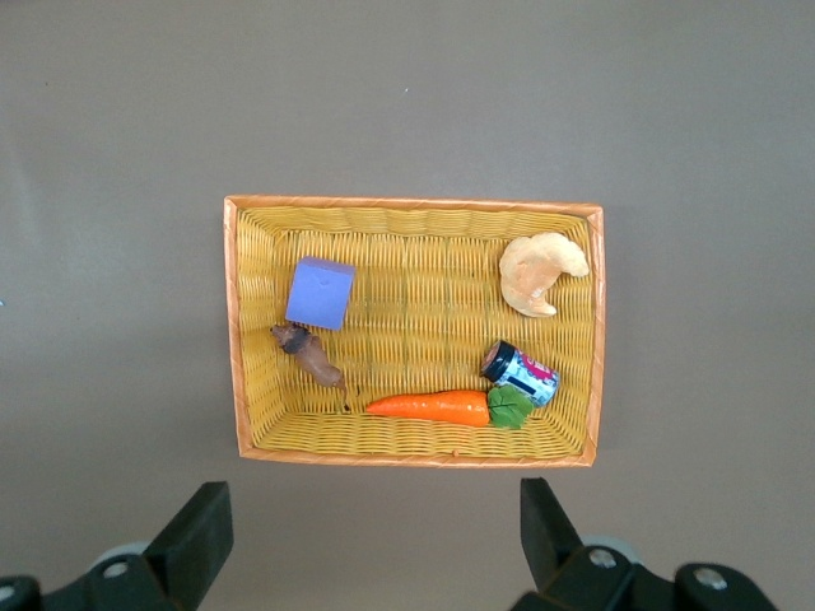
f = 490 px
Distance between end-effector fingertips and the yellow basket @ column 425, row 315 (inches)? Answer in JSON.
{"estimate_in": 16}
